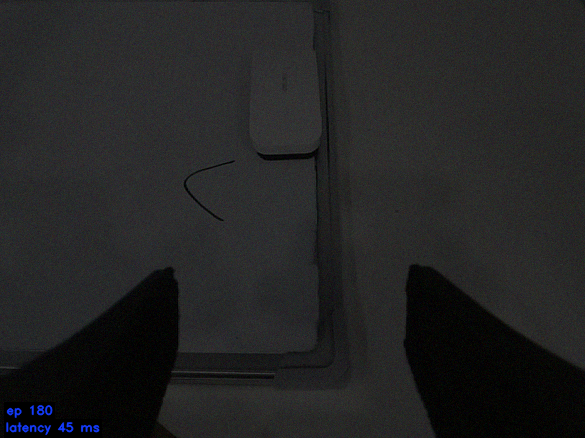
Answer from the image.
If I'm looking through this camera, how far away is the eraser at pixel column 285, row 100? 15.4 inches
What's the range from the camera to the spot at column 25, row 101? 17.2 inches
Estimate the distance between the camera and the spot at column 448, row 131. 16.6 inches
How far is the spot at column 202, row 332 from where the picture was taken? 12.0 inches
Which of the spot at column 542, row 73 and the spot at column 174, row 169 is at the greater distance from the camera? the spot at column 542, row 73
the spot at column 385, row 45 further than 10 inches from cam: yes
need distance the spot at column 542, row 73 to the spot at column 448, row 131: 5.5 inches
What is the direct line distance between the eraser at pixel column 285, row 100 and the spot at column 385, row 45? 6.8 inches
